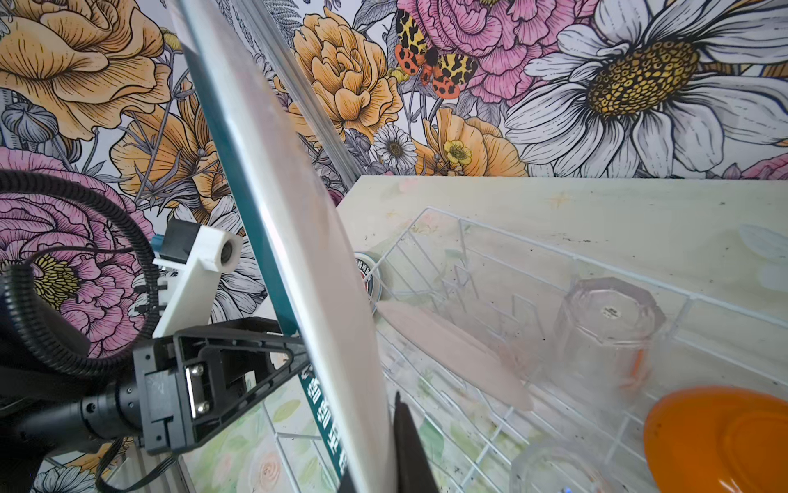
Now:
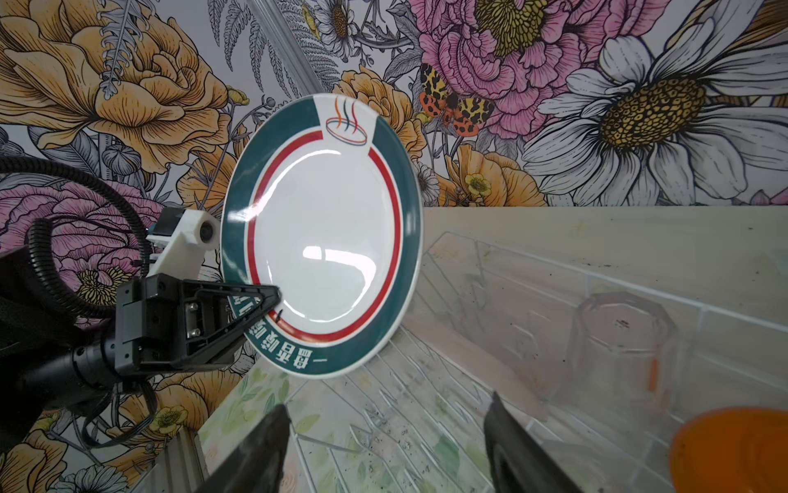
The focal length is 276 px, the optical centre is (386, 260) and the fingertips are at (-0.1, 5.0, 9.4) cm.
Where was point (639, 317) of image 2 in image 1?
[627, 305]
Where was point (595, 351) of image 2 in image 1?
[583, 340]
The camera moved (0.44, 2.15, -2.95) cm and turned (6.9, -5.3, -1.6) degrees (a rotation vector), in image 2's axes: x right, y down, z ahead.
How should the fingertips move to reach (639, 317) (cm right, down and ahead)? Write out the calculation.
Match in image 1: (627, 305)
Lens distortion: small
Without the rotation = (627, 305) rotated by (-6.9, 5.3, 1.6) degrees = (683, 354)
Parallax in x = 683 − 639 = 44 px
Pixels from centre = 683 − 386 = 297 px
Depth = (focal length × move right − pixels from centre × move ahead) ÷ parallax = (276 × 0.44 − 297 × (-2.95)) ÷ 44 = (121.44 − (-876.15)) ÷ 44 = 997.59 ÷ 44 = 22.7 cm
Right of the camera ≈ 20.9 cm
Down from the camera ≈ 4.3 cm
Offset = (right, down, depth) − fingertips = (20.9, 4.3, 22.7) − (-0.1, 5.0, 9.4) = (21.0, -0.7, 13.3) cm
Between the fingers? no
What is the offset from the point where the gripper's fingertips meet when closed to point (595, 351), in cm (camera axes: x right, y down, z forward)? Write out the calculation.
Match in image 1: (583, 340)
Lens distortion: small
Without the rotation = (583, 340) rotated by (-6.9, 5.3, 1.6) degrees = (632, 392)
Parallax in y = 392 − 351 = 41 px
Pixels from centre = 392 − 260 = 132 px
Depth = (focal length × move down − pixels from centre × move ahead) ÷ parallax = (276 × 2.15 − 132 × (-2.95)) ÷ 41 = (593.4 − (-389.4)) ÷ 41 = 982.8 ÷ 41 = 24.0 cm
Right of the camera ≈ 18.3 cm
Down from the camera ≈ 7.3 cm
Offset = (right, down, depth) − fingertips = (18.3, 7.3, 24.0) − (-0.1, 5.0, 9.4) = (18.4, 2.3, 14.6) cm
Between the fingers? no
